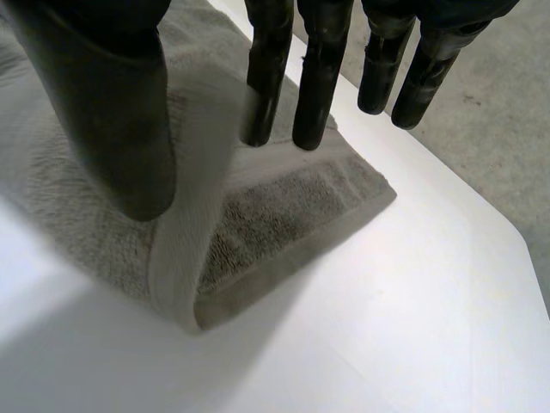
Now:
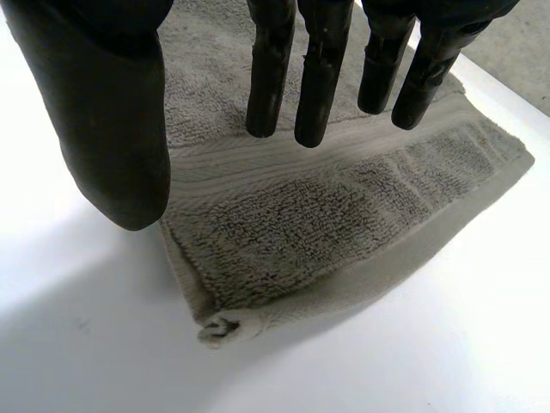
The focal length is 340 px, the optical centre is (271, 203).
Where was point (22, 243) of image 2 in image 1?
out of view
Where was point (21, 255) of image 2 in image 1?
out of view
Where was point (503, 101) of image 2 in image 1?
[385, 134]
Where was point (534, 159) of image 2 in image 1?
[395, 195]
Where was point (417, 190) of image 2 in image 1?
[243, 239]
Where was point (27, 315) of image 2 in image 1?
out of view
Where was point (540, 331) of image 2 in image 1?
[353, 387]
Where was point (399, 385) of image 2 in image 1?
out of view
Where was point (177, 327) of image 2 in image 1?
out of view
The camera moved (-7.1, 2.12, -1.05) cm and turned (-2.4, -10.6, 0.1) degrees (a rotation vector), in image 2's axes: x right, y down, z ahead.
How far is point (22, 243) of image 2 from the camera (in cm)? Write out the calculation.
In image 1: out of view, so can't triangulate
Depth ≈ 11.7 cm
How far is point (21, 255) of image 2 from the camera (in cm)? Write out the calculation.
In image 1: out of view, so can't triangulate
Depth ≈ 11.5 cm
